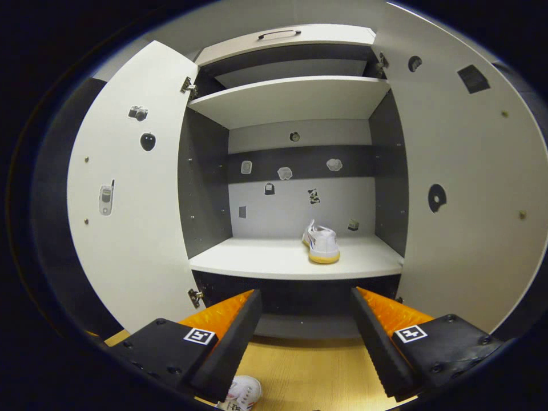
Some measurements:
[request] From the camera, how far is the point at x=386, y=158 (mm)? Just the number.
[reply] 392
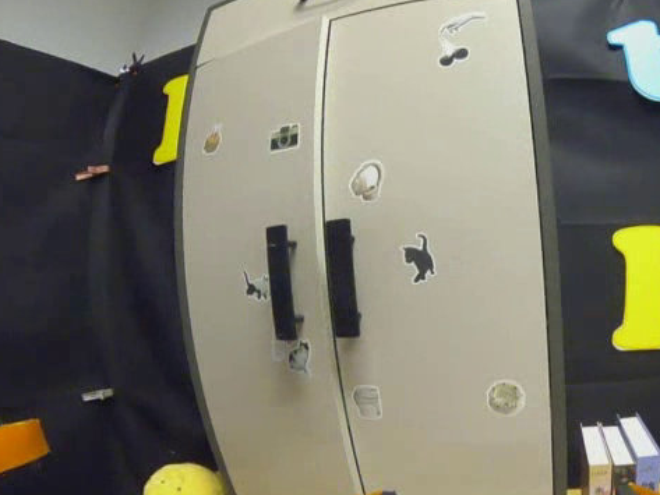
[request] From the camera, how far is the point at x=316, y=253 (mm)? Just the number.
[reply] 529
